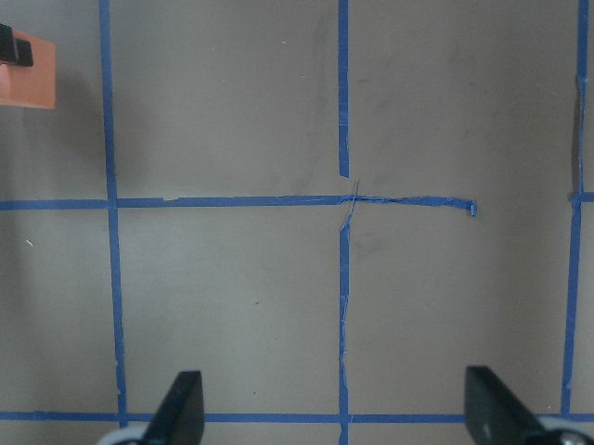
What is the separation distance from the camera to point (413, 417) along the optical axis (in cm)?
46.8

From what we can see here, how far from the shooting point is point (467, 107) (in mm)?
433

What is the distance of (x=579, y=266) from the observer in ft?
1.46

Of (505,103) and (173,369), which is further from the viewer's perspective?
(173,369)

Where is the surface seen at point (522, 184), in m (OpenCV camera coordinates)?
(0.229, -0.040, 0.439)

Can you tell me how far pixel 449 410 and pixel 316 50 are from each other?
40.5 centimetres

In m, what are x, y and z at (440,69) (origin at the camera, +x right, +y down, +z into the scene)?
(0.142, -0.155, 0.430)

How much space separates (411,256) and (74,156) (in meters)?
0.37

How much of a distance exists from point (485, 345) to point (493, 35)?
31.8cm

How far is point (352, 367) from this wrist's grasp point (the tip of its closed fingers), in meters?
0.32

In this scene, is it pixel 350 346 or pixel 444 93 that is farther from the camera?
pixel 350 346

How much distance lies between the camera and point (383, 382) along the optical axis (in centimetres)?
46.6

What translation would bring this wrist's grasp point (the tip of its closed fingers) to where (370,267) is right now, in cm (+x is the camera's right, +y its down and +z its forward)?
(6.4, -1.2, 29.3)

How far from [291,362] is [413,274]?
0.16 metres

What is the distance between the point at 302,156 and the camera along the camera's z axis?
444 millimetres

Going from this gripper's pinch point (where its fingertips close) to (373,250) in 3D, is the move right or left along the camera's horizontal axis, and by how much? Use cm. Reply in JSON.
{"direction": "right", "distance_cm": 6.7}

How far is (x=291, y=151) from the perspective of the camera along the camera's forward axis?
444 mm

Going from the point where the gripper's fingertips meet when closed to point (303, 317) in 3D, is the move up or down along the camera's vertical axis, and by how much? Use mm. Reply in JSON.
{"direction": "down", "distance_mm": 42}

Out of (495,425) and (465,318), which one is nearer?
(495,425)

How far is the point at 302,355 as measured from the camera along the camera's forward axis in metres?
0.47

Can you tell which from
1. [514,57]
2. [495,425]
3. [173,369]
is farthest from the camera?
[173,369]

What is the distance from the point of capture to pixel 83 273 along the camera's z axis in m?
0.46

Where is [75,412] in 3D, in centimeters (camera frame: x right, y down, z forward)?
(-24.9, 21.1, 48.1)

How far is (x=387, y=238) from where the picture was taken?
17.71 inches

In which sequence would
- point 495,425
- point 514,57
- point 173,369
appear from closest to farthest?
point 495,425 → point 514,57 → point 173,369

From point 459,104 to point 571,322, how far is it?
0.26 metres

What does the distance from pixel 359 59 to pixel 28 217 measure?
0.39 metres
